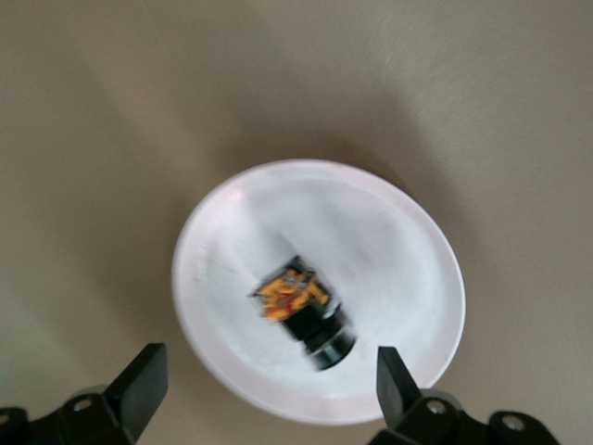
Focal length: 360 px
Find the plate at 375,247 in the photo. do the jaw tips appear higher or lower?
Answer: lower
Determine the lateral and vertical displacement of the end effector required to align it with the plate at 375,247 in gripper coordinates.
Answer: 0.058 m right, then 0.038 m up
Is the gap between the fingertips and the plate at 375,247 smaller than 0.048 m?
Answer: no
